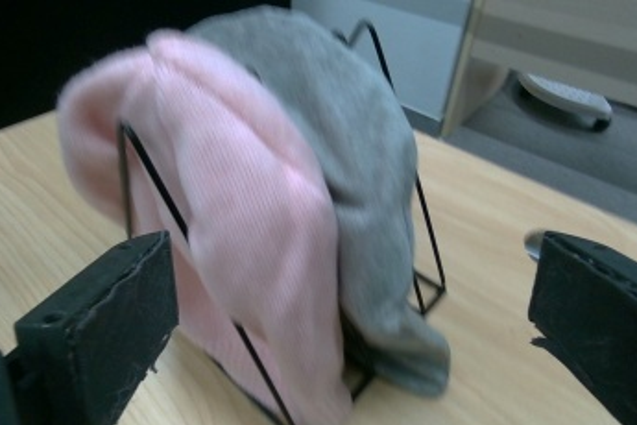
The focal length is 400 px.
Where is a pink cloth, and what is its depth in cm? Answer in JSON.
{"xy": [231, 152], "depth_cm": 15.1}
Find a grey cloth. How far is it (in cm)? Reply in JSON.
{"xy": [340, 102], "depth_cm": 18.2}
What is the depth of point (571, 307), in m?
0.08
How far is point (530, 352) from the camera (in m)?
0.28
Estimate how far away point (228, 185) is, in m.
0.15
